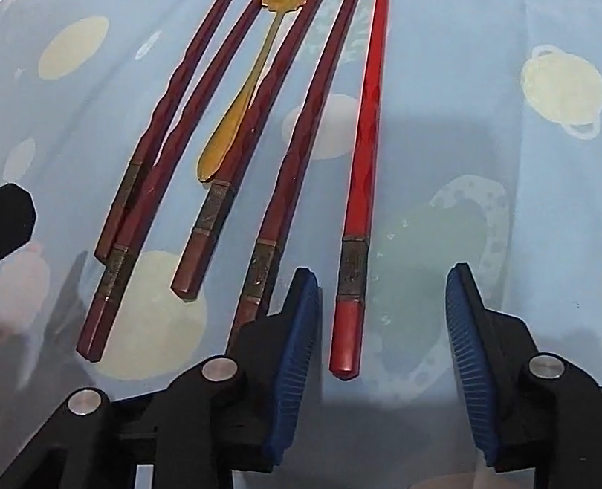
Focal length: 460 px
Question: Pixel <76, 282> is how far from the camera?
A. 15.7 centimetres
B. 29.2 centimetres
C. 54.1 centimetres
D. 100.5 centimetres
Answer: A. 15.7 centimetres

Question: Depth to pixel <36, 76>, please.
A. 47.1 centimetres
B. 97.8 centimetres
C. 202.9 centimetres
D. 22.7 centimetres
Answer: D. 22.7 centimetres

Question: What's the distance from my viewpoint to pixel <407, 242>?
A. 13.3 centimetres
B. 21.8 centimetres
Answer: A. 13.3 centimetres

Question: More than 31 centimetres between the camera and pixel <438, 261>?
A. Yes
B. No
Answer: B. No

